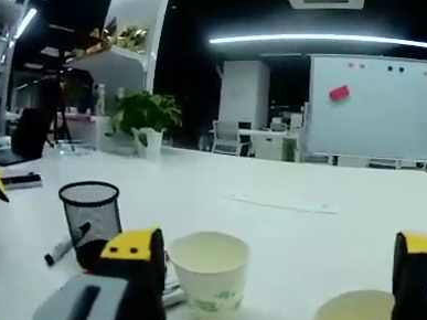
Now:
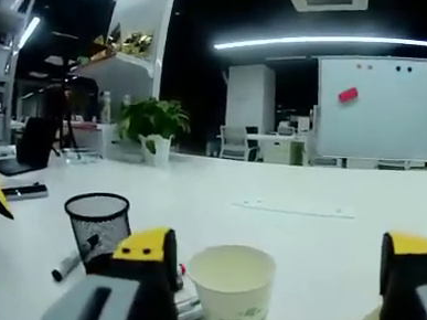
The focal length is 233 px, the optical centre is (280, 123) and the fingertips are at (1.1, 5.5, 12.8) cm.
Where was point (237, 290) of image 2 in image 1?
[211, 271]
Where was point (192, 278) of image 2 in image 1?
[172, 260]
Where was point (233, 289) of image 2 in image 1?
[208, 271]
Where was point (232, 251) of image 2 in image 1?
[211, 237]
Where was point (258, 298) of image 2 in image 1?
[232, 281]
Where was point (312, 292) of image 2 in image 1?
[290, 283]
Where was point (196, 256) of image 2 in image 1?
[177, 240]
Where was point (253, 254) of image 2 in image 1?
[231, 241]
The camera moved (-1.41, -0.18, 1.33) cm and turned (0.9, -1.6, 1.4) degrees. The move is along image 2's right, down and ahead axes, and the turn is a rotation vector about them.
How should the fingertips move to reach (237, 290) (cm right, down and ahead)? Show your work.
Same point in image 1: (211, 271)
Lens distortion: too large to triangulate
Estimated depth ≈ 13.4 cm
Right of the camera ≈ -3.1 cm
Down from the camera ≈ 12.1 cm
From the fingertips = (right, down, depth) - fingertips = (-3.1, 12.1, 13.4) - (1.1, 5.5, 12.8) = (-4.2, 6.6, 0.6) cm
Would closing now pinch that exact spot? no
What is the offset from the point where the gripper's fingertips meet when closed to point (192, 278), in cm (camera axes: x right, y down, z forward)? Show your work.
Same point in image 1: (172, 260)
Lens distortion: too large to triangulate
Estimated depth ≈ 13.6 cm
Right of the camera ≈ -6.5 cm
Down from the camera ≈ 11.6 cm
From the fingertips = (right, down, depth) - fingertips = (-6.5, 11.6, 13.6) - (1.1, 5.5, 12.8) = (-7.6, 6.1, 0.8) cm
Would closing now pinch that exact spot? no
